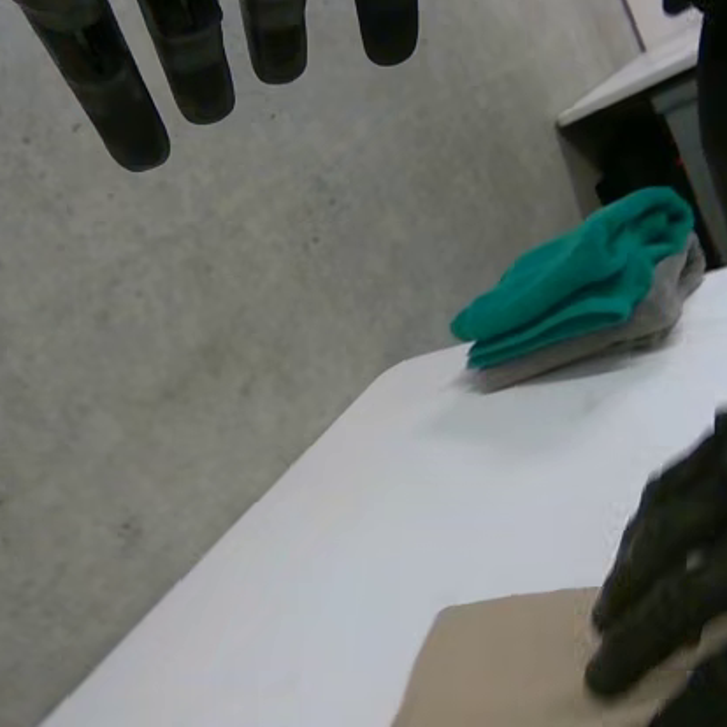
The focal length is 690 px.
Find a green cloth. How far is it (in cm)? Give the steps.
Pixel: (578, 283)
Opposite edges: (471, 349), (692, 218)
Size in pixels = sqrt((692 - 471)**2 + (349 - 218)**2) = 257 px
True size ~ 24.8 cm
Depth = focal length * true size / size in pixels = 690 * 24.8 / 257 = 66.6 cm
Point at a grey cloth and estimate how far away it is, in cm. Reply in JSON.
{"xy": [676, 278], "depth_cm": 63.5}
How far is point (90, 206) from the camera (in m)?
0.707
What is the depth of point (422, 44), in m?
1.313
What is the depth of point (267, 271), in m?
0.872
